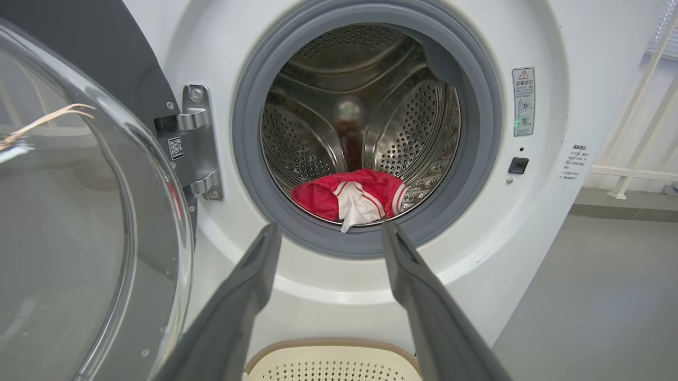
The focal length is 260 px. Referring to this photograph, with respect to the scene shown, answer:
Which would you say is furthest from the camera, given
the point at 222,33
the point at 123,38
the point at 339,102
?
the point at 339,102

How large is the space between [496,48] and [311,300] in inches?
15.79

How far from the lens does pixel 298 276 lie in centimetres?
39.4

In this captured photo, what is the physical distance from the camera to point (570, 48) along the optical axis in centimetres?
25.3

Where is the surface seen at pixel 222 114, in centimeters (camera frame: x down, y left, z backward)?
(-7.7, 12.6, -28.8)

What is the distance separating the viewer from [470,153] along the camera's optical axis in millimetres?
327

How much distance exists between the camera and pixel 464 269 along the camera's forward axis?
381mm

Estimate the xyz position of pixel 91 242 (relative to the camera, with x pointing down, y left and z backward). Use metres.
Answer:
(0.042, 0.175, -0.180)

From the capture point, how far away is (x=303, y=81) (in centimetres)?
55.7

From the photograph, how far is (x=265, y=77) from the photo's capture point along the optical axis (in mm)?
271

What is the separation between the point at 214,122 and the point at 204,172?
0.194ft

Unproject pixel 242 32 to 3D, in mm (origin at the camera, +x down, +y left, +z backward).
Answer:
(-149, 92, -254)

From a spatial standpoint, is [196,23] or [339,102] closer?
[196,23]

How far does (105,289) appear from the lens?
0.632 feet

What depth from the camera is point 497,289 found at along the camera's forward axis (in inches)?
15.68

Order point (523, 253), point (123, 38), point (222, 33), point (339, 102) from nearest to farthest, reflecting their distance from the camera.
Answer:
point (123, 38) < point (222, 33) < point (523, 253) < point (339, 102)

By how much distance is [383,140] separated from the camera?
0.614 meters

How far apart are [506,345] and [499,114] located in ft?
1.809

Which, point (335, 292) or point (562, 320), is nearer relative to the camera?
point (335, 292)

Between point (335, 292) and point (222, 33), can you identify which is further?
point (335, 292)

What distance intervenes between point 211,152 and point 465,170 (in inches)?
12.34

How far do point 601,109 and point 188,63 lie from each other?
1.484ft

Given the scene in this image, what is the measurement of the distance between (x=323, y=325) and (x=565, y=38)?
485 mm
